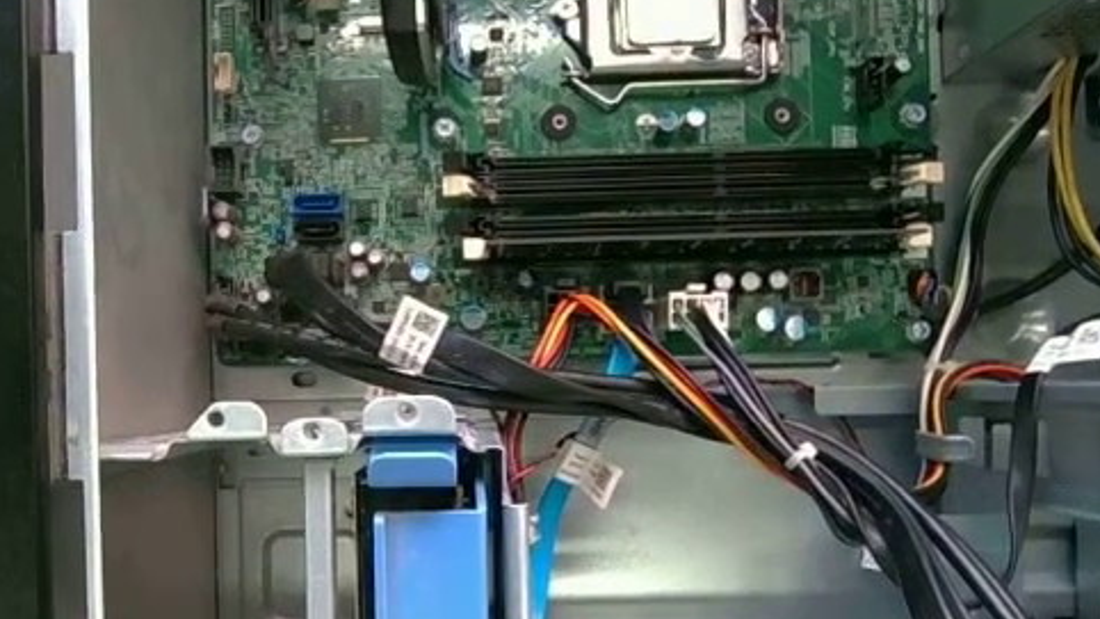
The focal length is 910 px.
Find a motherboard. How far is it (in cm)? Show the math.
Position in the image: (521, 71)
Endpoints: (211, 98), (929, 98)
Apparent span = 929 - 211 = 718 px
True span ≈ 24.4 cm
Distance = focal length × true span / apparent span = 910 × 24.4 / 718 = 30.9 cm
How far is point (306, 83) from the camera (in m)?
0.309
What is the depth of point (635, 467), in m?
0.323
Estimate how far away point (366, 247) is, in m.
0.305
